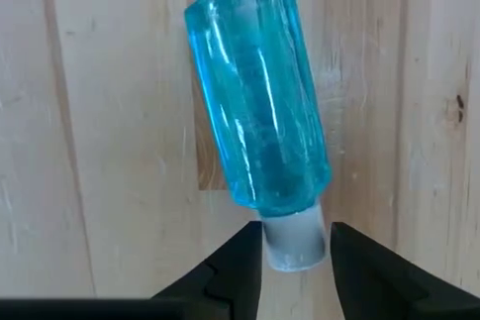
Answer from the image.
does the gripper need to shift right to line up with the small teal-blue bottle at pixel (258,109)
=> No.
